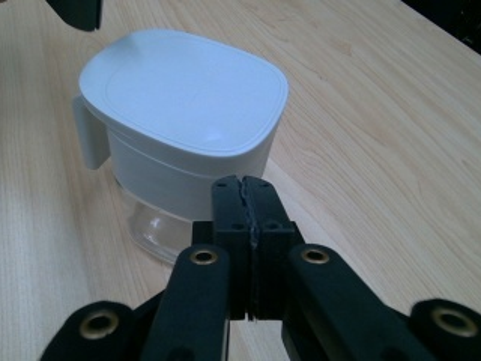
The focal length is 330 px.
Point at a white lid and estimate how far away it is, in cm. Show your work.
Position in the image: (179, 91)
Opposite edges: (86, 67), (271, 129)
Size in pixels = sqrt((271 - 86)^2 + (129 - 67)^2) = 195 px
True size: about 8.5 cm
Depth = focal length * true size / size in pixels = 330 * 8.5 / 195 = 14.4 cm
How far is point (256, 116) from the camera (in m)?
0.137
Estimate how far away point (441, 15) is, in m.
1.286
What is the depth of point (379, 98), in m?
0.341
